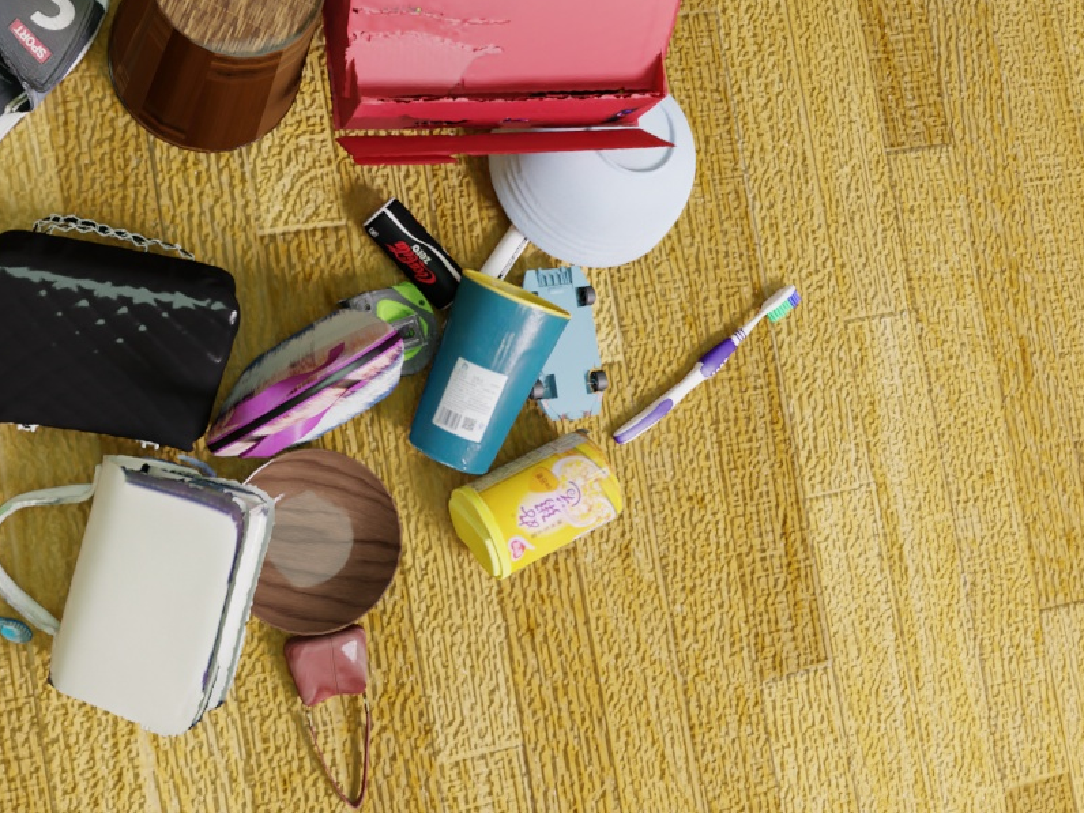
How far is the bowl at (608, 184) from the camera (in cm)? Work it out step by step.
Endpoints: (502, 209), (695, 144)
Actual span ≈ 14.1 cm
Span in pixels = √((695 − 502)² + (209 − 144)²) = 204 px
Focal length ≈ 1250 px
Depth = focal length × actual span / span in pixels = 1250 × 14.1 / 204 = 86.4 cm
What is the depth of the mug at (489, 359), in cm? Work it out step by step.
Endpoints: (520, 287), (436, 462)
Actual span ≈ 12.9 cm
Span in pixels = √((520 − 436)² + (462 − 287)²) = 194 px
Depth = focal length × actual span / span in pixels = 1250 × 12.9 / 194 = 83.1 cm
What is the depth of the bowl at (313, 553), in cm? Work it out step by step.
Endpoints: (323, 448), (323, 634)
Actual span ≈ 12.2 cm
Span in pixels = 634 − 448 = 186 px
Depth = focal length × actual span / span in pixels = 1250 × 12.2 / 186 = 82.0 cm
